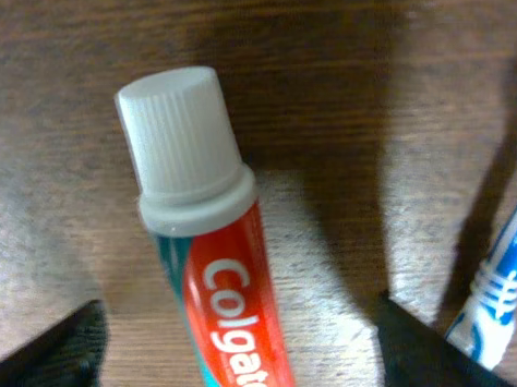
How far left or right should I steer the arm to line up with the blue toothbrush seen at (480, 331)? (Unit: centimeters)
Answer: right by 6.1 centimetres
